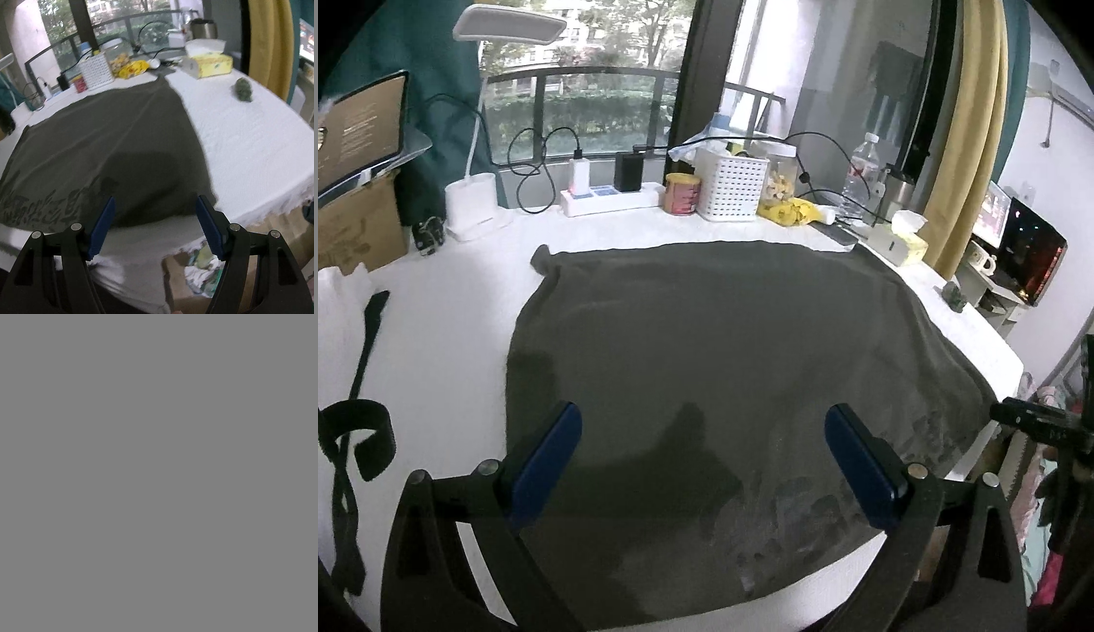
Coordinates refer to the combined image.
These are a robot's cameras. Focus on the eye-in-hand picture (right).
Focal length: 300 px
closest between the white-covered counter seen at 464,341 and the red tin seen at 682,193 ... white-covered counter
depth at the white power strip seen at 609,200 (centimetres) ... 42
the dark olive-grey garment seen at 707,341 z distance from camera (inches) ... 10
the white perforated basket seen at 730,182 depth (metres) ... 0.42
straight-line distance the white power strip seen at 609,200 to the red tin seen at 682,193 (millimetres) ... 114
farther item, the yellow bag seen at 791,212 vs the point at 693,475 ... yellow bag seen at 791,212
